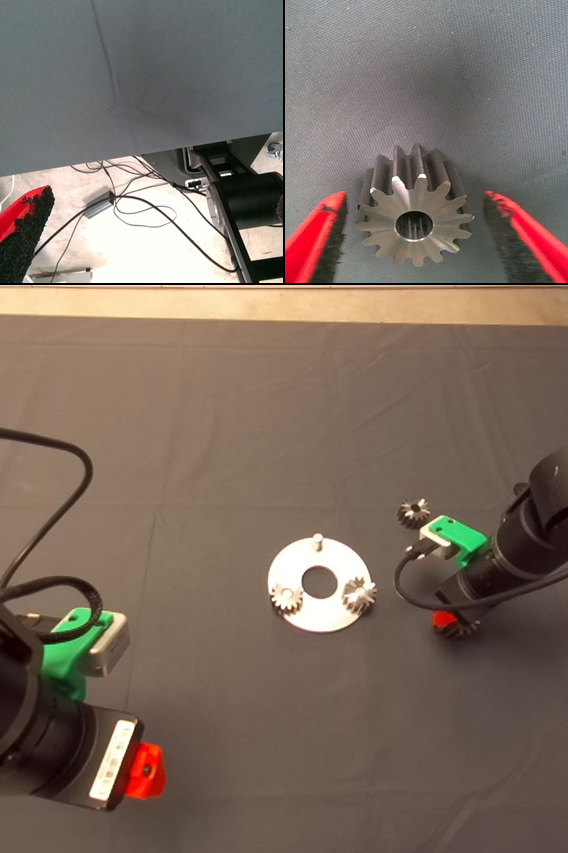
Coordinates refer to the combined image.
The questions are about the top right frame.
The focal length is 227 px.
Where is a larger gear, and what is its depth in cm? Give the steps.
Location: (413, 220)
Opposite edges: (360, 197), (466, 212)
Apparent size = √((466 − 360)² + (212 − 197)²) = 107 px
Physical size ≈ 4.1 cm
Depth = focal length × physical size ÷ apparent size = 227 × 4.1 ÷ 107 = 8.7 cm
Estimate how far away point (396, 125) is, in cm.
10.6
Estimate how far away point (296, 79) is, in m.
0.10
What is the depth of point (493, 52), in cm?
9.4
